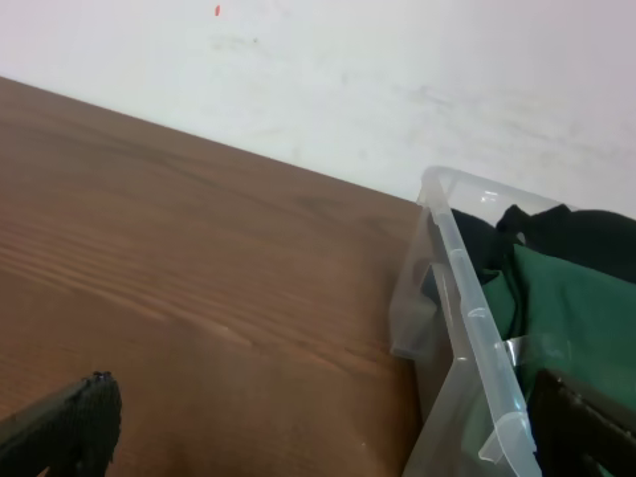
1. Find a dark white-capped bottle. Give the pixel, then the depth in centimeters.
This photo doesn't show any dark white-capped bottle.
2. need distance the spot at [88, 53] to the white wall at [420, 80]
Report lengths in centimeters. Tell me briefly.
My estimate is 44.0 centimeters.
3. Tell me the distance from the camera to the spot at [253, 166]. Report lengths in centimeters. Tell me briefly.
57.6 centimeters or so.
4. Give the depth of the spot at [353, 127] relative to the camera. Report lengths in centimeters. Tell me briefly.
It's about 57.7 centimeters away.
